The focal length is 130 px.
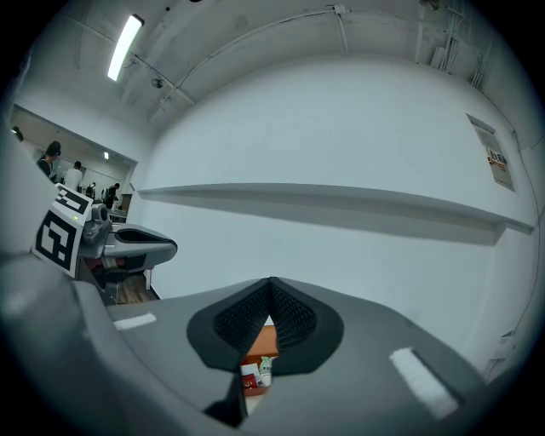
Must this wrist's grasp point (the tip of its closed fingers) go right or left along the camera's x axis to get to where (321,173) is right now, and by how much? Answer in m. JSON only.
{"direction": "right", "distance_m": 0.218}

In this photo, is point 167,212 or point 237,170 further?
point 167,212

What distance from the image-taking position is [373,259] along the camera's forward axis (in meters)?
0.503

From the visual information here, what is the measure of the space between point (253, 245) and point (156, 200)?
197.8 cm

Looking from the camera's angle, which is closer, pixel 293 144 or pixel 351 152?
pixel 351 152

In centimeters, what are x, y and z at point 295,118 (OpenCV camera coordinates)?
(13.6, -57.4, 64.5)

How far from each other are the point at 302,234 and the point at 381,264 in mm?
421

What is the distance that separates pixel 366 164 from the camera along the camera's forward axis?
1.473 ft

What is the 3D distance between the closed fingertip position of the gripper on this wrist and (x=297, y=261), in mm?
589

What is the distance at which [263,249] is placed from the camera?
29.19 inches

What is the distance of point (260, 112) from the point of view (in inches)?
30.99

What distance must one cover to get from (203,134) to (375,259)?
164.8 cm

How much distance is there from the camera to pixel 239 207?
0.874 m

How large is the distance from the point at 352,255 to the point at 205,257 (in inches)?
39.01

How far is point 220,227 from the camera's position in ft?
2.983

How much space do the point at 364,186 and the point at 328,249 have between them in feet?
1.107

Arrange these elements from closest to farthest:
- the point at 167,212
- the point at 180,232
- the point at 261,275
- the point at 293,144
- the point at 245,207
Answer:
1. the point at 293,144
2. the point at 261,275
3. the point at 245,207
4. the point at 180,232
5. the point at 167,212

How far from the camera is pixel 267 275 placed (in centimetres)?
69.6

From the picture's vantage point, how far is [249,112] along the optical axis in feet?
2.750

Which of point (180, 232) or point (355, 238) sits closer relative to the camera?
point (355, 238)

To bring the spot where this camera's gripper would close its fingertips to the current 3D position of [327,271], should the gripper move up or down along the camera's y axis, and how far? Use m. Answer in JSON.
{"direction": "down", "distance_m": 0.219}

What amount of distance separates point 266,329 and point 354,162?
791mm

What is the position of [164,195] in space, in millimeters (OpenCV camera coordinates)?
(-1530, -296, 1497)

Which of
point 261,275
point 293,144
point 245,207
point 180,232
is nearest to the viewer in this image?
point 293,144

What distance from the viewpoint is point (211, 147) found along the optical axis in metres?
0.928

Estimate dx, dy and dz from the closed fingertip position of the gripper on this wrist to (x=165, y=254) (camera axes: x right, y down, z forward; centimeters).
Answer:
(-14.2, 0.0, 3.9)

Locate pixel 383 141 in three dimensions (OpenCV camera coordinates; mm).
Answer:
(504, -340, 428)
